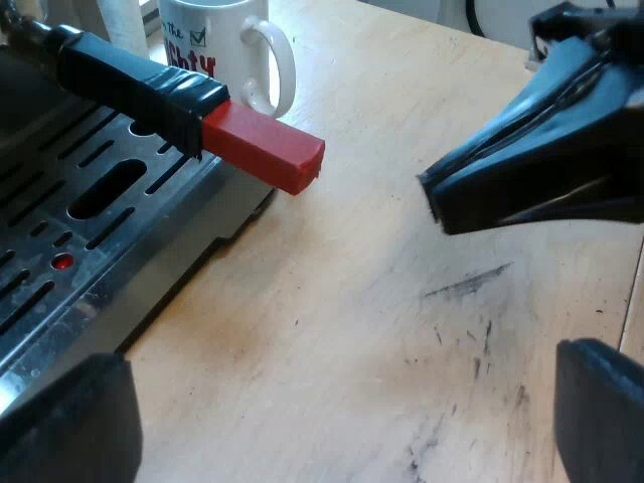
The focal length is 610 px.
> the spot at pixel (x=227, y=169) further than 20 cm from cam
Reply YES or NO.
YES
> Seen from the camera, which is farther off, the white mug at (x=226, y=45) or the portafilter handle at (x=141, y=86)?
The white mug
> Assess if the spot at pixel (x=614, y=140) is at a larger distance from the camera than the espresso machine at (x=70, y=292). Reply YES or NO.
NO
> How far off is the spot at pixel (x=441, y=220) from whoever took this picture (centimetres)?
22.5 cm
> Any idea how far the white mug at (x=226, y=45) is from the portafilter handle at (x=141, y=86) (centimetres)?
21.7 cm
> What's the 3D distance the espresso machine at (x=70, y=292) to the wooden table at (x=382, y=322) (centimetres)?
17.4 cm
> What's farther from the viewpoint: the spot at pixel (x=58, y=280) or the spot at pixel (x=527, y=342)?
The spot at pixel (x=527, y=342)
